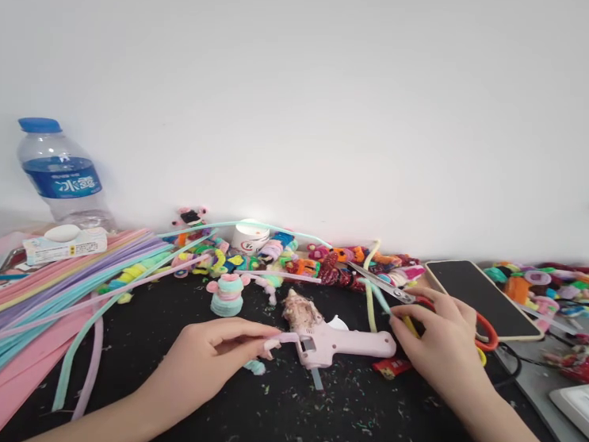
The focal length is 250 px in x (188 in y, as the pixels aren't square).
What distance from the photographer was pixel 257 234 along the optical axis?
1.192 ft

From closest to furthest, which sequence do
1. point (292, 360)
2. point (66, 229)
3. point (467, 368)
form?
point (467, 368)
point (292, 360)
point (66, 229)

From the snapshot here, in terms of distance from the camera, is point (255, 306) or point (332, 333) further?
point (255, 306)

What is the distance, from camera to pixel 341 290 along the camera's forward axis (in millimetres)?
382

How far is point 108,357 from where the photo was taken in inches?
9.58

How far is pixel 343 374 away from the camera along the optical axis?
0.904 feet

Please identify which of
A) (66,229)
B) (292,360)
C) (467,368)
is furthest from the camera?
(66,229)

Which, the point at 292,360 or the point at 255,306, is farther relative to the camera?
the point at 255,306

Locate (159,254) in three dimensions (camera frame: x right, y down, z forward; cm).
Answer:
(-18.9, 6.3, 33.8)

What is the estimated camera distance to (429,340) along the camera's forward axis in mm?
265

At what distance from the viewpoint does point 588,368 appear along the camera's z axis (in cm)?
31.1

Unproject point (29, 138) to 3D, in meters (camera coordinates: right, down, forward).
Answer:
(-0.275, -0.115, 0.241)

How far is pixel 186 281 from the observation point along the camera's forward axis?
0.336 metres

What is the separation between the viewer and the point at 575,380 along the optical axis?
0.322 metres

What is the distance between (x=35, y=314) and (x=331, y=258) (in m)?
0.344

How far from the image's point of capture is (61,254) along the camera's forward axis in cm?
30.2

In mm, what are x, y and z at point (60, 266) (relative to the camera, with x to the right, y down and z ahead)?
(-281, 72, 284)

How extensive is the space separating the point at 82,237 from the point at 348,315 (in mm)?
374

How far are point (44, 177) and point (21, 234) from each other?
155 mm

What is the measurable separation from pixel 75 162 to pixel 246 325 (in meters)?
0.304

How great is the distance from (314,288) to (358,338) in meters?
0.103

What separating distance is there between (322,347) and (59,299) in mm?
296
